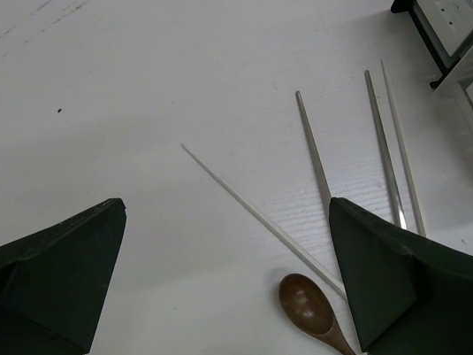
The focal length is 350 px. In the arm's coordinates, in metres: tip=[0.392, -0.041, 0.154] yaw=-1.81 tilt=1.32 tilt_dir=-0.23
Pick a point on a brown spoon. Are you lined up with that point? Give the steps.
Brown spoon: at (306, 305)
Spot straight below the gripper: (234, 262)
Error right in the image ≈ 0.053 m
Error up in the image ≈ -0.035 m
Image right, in the arm's axes = (cos(yaw), sin(yaw)) = (cos(-1.81), sin(-1.81)) = (-0.237, -0.972)
Image up, in the arm's axes = (-sin(yaw), cos(yaw)) = (0.972, -0.237)
Move = error right · image right + error up · image up = 0.053 · (-0.237, -0.972) + (-0.035) · (0.972, -0.237) = (-0.047, -0.043) m
Target = tip + move = (0.392, -0.041) + (-0.047, -0.043) = (0.345, -0.084) m
Distance to move = √((-0.047)² + (-0.043)²) = 0.064 m
Lined up (within 0.02 m)? 0.064 ≥ 0.02, so no
